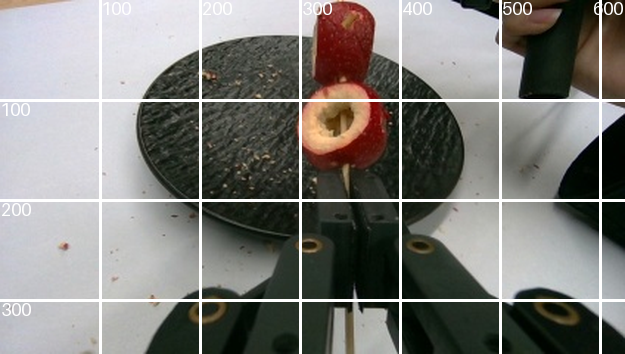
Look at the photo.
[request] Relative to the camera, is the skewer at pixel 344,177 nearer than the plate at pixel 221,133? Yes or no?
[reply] Yes
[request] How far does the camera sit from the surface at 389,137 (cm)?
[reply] 22cm
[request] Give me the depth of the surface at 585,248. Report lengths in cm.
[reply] 19cm
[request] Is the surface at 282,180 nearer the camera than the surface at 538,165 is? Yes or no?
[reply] Yes
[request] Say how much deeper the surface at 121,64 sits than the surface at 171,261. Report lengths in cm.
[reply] 11cm
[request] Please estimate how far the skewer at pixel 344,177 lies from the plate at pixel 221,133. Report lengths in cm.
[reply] 13cm
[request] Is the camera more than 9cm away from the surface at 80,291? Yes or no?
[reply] Yes
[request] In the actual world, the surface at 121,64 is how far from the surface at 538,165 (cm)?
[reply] 34cm
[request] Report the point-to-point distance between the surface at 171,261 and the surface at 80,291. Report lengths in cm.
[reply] 4cm
